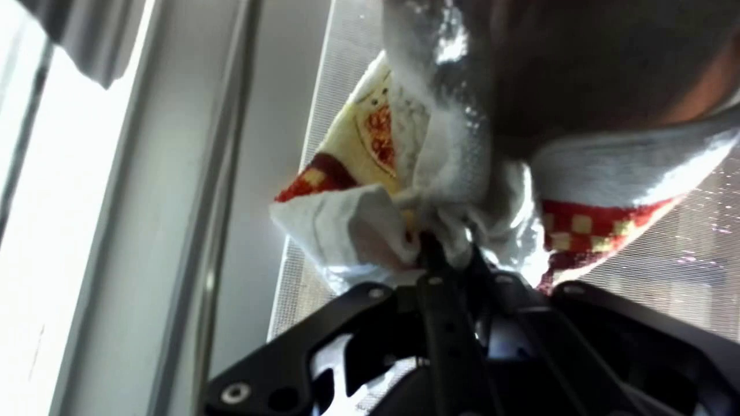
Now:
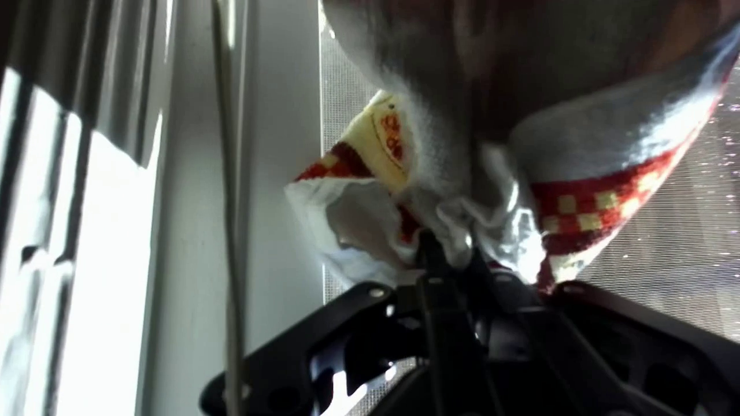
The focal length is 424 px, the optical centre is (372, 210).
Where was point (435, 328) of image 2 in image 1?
on the gripper
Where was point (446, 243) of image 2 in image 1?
moved
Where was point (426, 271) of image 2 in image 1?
on the gripper
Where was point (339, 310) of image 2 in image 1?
on the gripper
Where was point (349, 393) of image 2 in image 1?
moved
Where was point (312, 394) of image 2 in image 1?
on the gripper
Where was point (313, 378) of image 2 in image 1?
on the gripper
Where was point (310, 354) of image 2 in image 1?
on the gripper
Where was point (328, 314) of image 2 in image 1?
on the gripper
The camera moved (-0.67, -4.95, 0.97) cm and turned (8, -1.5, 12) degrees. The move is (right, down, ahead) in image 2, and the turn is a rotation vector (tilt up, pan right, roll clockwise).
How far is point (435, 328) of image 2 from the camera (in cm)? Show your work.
Same point in image 1: it moves with the camera, so can't triangulate
Depth ≈ 9.7 cm
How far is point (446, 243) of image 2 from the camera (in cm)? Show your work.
Same point in image 1: it moved, so can't triangulate
Depth ≈ 14.7 cm
